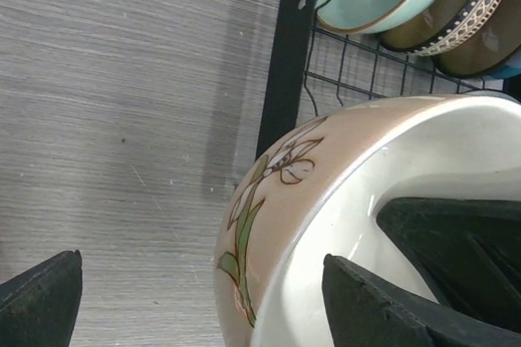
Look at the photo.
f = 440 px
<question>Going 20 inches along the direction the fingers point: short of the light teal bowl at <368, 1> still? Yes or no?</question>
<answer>No.</answer>
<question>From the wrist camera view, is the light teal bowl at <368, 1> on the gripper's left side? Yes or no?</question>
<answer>No.</answer>
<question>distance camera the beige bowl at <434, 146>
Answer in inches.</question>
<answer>5.5 inches.</answer>
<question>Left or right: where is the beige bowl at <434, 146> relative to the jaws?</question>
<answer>Right.</answer>
